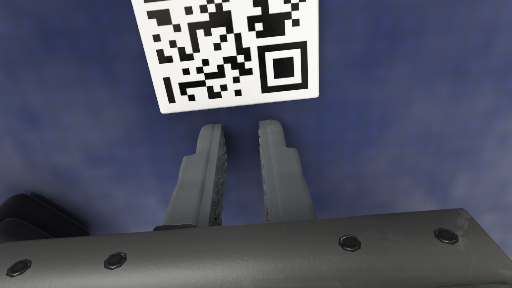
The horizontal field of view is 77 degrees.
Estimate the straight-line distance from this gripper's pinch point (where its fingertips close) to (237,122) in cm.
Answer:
1.0

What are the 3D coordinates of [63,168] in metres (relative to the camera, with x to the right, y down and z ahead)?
(-0.100, 0.013, 0.169)

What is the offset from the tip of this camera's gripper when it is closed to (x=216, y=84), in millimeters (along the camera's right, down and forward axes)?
(-11, -25, -17)

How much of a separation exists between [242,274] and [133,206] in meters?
0.135

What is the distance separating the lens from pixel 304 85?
0.148 metres

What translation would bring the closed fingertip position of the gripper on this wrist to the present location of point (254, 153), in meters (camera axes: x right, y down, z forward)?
(0.006, 0.007, 0.005)

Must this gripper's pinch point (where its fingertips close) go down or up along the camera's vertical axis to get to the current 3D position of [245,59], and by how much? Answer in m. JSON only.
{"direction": "up", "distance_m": 0.035}

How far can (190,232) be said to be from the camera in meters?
0.076

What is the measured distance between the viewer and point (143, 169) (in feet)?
0.560

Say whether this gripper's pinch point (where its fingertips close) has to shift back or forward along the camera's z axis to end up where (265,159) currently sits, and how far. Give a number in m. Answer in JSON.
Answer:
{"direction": "back", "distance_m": 0.037}

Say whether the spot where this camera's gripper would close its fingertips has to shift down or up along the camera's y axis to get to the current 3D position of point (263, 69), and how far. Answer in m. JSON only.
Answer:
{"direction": "up", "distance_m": 0.031}

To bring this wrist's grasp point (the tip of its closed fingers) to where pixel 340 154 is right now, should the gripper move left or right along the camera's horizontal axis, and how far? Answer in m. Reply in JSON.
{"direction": "right", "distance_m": 0.051}

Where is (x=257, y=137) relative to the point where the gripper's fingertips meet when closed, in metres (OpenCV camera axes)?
(0.008, -0.001, 0.000)

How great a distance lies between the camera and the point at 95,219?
18.6 cm

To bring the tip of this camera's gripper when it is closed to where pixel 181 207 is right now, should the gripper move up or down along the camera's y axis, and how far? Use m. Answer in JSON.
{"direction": "down", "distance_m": 0.022}

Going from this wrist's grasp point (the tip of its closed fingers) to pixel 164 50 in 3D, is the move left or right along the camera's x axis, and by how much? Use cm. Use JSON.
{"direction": "left", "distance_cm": 3.2}

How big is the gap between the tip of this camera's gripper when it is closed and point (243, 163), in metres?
0.014

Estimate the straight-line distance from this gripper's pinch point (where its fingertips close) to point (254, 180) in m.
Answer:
0.026

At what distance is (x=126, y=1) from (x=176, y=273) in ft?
0.370

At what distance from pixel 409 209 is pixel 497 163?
0.052 meters
